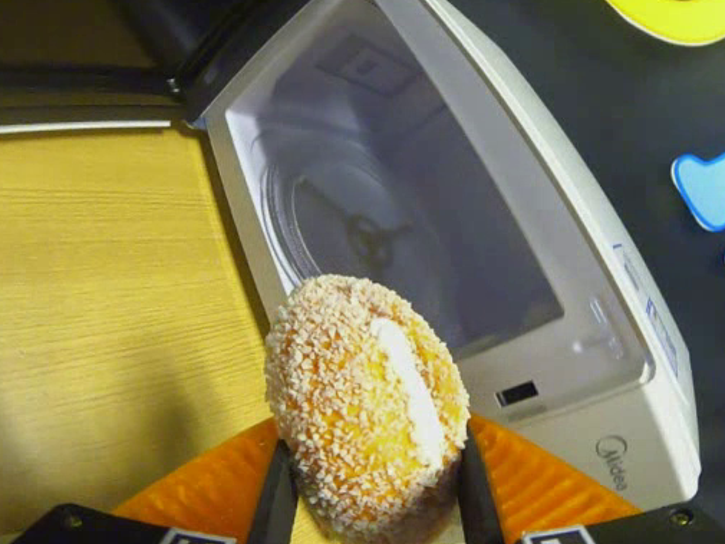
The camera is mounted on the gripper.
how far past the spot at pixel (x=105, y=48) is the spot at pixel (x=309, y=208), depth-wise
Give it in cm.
11.8

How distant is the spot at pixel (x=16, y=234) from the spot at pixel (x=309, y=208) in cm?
20.6

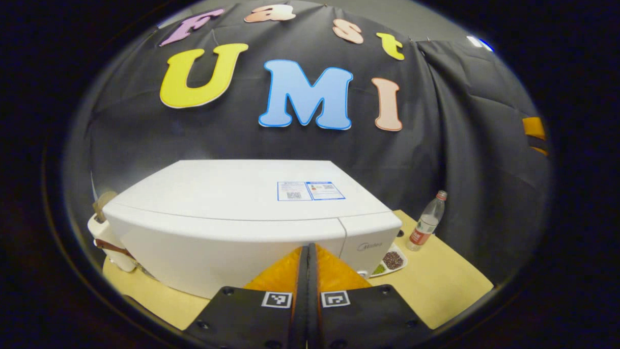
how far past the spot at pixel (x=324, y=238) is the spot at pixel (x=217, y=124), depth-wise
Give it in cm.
32.7

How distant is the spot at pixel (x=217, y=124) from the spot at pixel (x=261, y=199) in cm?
44.1

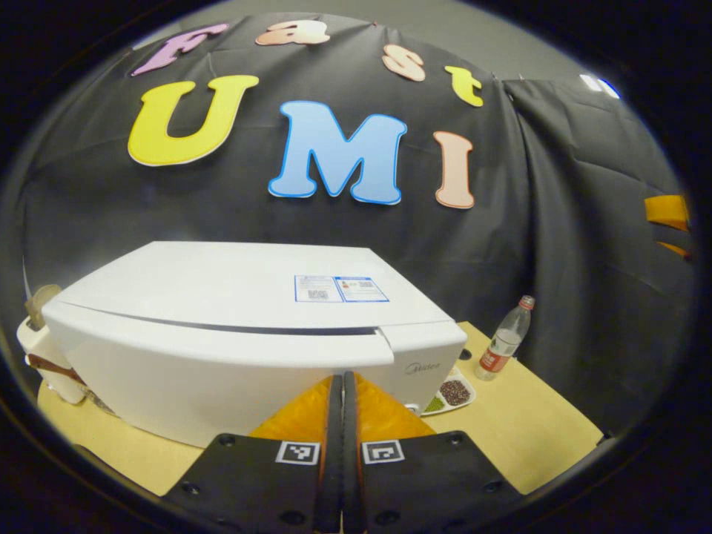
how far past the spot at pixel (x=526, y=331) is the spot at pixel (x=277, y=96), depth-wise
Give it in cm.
6.9

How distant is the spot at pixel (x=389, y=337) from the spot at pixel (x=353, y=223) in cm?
49.9

